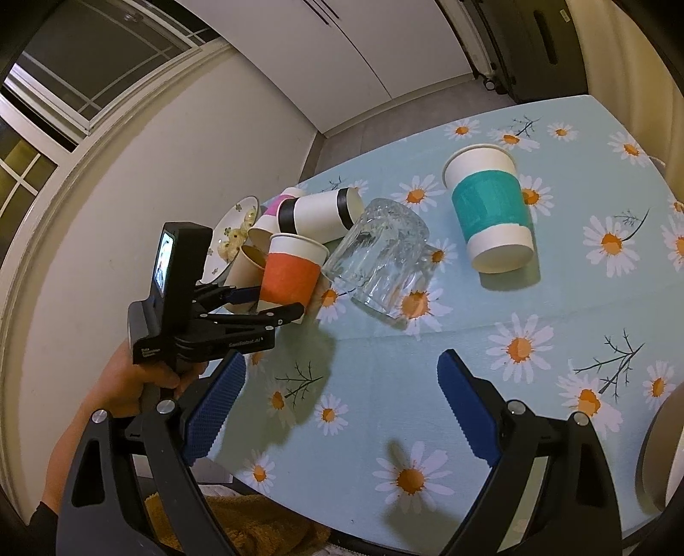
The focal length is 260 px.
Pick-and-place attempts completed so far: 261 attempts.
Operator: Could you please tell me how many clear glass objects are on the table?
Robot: One clear glass object
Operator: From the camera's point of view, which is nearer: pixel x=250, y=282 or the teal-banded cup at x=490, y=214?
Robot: teal-banded cup at x=490, y=214
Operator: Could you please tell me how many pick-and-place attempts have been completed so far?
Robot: 261 attempts
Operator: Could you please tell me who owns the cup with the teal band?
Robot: I'm sorry, but I can't tell from the photo who owns that cup.
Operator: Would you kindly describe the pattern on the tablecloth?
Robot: The tablecloth has white daisies with orange centres and some dark twigs on a light blue background.
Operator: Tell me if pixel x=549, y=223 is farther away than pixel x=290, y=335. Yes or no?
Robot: no
